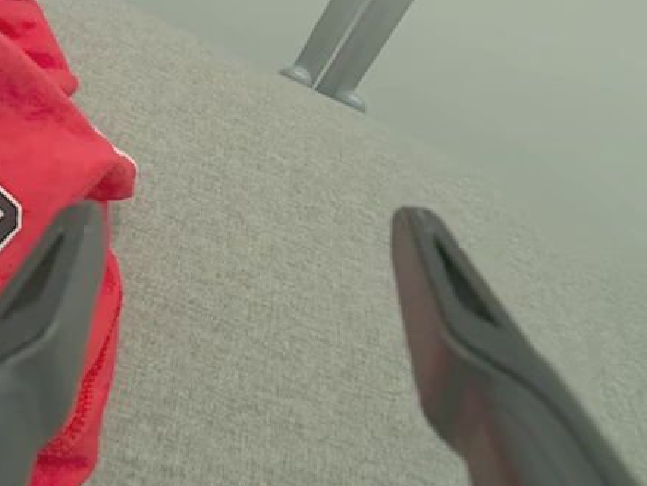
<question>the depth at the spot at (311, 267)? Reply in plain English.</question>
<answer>Looking through the camera, the spot at (311, 267) is about 306 millimetres away.</answer>
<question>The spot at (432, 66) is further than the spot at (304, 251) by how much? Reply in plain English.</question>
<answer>With the spot at (304, 251) set to zero depth, the spot at (432, 66) sits at 486 millimetres.</answer>
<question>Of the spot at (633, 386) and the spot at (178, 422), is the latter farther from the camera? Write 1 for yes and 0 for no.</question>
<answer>0</answer>
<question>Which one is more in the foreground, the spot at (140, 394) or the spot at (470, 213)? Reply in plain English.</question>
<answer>Between the spot at (140, 394) and the spot at (470, 213), the one that comes first in depth is the spot at (140, 394).</answer>
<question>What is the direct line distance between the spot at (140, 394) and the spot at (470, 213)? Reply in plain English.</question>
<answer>The segment joining the spot at (140, 394) and the spot at (470, 213) has a length of 255 millimetres.</answer>
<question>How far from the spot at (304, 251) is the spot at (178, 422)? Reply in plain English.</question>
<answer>Measured in 3D, the distance from the spot at (178, 422) to the spot at (304, 251) is 109 millimetres.</answer>
